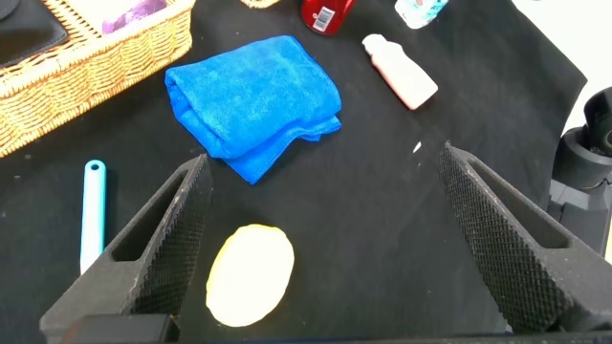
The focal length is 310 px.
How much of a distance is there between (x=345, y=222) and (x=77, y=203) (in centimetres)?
23.7

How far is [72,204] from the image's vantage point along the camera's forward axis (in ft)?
0.800

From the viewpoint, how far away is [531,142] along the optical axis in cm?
47.9

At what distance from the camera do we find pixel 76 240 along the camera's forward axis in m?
0.234

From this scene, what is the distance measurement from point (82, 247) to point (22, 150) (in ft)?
0.322

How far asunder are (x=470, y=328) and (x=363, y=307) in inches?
5.15

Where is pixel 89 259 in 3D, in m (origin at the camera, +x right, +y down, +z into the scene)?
(-0.156, 0.066, 0.226)

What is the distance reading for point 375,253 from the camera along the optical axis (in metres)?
0.316

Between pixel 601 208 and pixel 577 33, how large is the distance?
363mm

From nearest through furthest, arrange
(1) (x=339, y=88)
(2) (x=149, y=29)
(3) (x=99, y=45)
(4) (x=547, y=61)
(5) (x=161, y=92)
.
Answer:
(3) (x=99, y=45), (2) (x=149, y=29), (5) (x=161, y=92), (1) (x=339, y=88), (4) (x=547, y=61)

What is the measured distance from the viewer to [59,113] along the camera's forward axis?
0.255m

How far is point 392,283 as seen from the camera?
310 millimetres

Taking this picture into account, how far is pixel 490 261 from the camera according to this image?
93 mm

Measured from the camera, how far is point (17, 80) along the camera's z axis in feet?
0.686

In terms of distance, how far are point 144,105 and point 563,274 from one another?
0.316 meters

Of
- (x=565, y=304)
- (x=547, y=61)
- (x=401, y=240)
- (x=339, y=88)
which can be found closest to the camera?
(x=565, y=304)

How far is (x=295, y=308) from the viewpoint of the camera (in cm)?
26.7

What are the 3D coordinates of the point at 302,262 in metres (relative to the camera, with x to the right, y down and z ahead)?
(0.003, 0.084, 0.285)

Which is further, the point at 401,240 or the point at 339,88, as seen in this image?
the point at 339,88

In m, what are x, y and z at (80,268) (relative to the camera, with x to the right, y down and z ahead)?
(-0.160, 0.071, 0.224)

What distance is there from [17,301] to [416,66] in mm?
464

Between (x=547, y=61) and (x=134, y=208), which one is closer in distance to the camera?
(x=134, y=208)

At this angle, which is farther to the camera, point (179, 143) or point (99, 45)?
point (179, 143)
